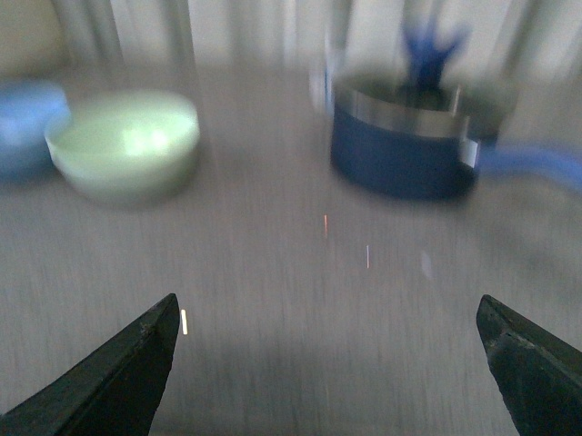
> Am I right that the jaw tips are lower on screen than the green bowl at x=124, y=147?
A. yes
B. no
A
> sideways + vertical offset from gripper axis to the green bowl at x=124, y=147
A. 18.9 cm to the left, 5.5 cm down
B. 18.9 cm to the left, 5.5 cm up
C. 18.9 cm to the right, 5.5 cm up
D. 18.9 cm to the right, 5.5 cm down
A
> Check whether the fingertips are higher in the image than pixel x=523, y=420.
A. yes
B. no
A
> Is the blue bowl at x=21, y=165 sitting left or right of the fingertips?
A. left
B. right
A
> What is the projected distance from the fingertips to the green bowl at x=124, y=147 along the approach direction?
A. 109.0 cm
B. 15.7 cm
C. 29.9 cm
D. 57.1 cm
C
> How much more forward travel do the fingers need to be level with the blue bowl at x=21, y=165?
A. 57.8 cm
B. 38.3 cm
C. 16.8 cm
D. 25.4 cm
D
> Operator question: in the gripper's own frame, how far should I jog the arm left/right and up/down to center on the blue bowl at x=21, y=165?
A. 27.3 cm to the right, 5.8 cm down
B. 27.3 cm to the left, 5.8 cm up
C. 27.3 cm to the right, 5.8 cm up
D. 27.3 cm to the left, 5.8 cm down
D
